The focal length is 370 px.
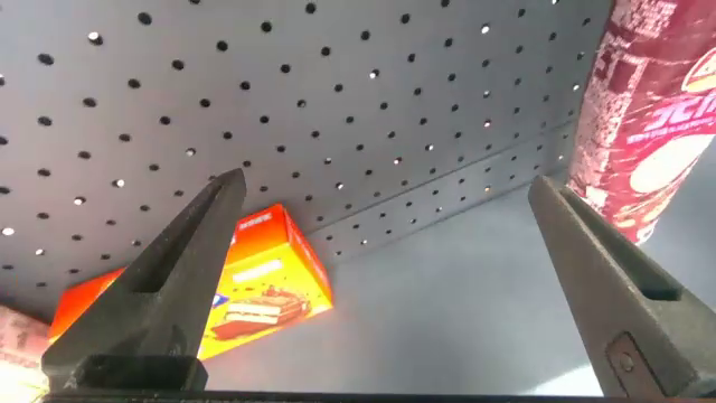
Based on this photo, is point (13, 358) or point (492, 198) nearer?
point (13, 358)

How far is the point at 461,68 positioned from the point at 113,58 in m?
0.201

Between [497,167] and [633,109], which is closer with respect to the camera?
[633,109]

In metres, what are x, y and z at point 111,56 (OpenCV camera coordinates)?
(-0.121, -0.071, 0.176)

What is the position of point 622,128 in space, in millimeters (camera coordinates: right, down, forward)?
(152, -44, 213)

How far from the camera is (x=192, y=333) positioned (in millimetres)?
90

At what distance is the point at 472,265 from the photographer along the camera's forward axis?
0.311 metres

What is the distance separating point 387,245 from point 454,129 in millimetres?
124

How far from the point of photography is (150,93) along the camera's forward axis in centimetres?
19.3

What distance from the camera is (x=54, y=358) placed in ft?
0.209

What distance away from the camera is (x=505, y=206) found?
1.118 feet

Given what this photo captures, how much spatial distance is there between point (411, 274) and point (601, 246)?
0.765 feet

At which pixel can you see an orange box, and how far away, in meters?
(263, 274), 0.255 meters

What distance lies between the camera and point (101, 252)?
0.253m

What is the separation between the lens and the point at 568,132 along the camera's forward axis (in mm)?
320

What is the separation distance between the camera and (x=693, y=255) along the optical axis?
10.81 inches

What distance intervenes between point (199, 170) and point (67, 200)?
0.079 meters

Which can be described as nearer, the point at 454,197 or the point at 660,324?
the point at 660,324
